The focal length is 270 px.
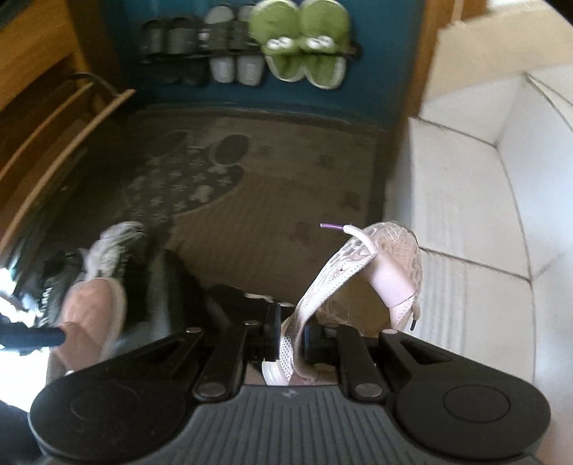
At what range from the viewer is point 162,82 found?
0.72 m

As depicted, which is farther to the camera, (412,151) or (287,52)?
(287,52)

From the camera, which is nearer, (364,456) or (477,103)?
(364,456)

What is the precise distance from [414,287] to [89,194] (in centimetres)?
83.3

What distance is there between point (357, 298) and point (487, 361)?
22.6 centimetres

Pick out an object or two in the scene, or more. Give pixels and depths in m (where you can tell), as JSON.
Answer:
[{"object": "pink mesh sneaker", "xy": [362, 282]}, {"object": "white step", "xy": [476, 222], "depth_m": 0.303}]

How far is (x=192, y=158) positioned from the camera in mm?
648

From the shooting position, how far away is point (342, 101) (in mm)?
664

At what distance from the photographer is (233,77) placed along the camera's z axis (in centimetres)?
67.3

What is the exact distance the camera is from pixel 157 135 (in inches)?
28.60

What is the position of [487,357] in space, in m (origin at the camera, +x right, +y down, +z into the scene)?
(0.221, 0.123, 0.217)

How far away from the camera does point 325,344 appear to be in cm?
9.1

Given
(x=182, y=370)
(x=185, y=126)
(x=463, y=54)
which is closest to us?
(x=182, y=370)

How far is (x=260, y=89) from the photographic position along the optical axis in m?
0.70

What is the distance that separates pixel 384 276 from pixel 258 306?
0.24 meters

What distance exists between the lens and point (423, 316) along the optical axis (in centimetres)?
24.9

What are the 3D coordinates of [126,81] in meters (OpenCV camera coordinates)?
(-0.611, -0.622, 0.717)

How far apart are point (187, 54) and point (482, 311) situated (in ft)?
2.95
